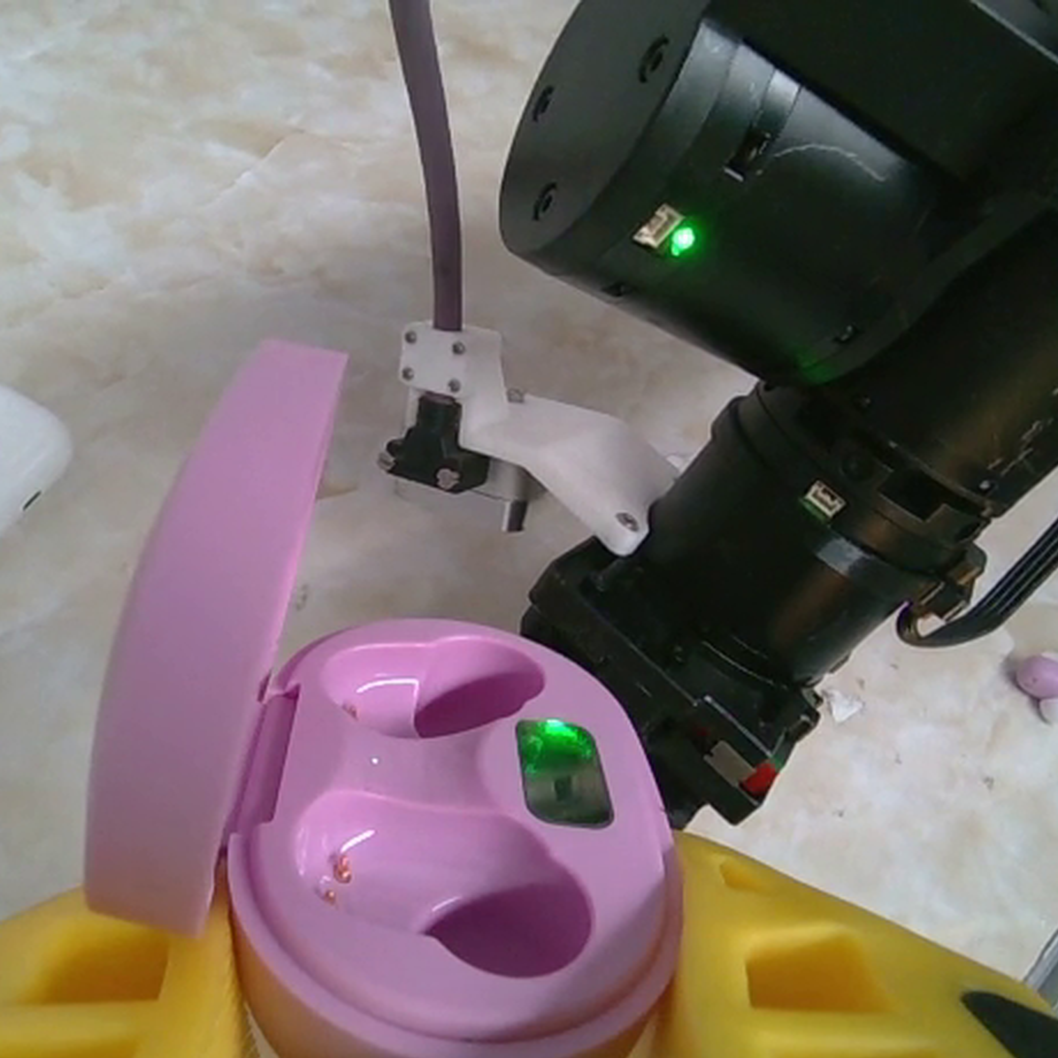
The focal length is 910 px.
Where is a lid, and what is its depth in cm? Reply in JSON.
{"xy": [219, 562], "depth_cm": 5.9}
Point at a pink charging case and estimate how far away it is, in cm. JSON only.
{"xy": [428, 803], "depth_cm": 8.1}
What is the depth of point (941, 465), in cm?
16.7
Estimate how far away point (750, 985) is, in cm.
6.9
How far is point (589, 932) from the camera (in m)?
0.07
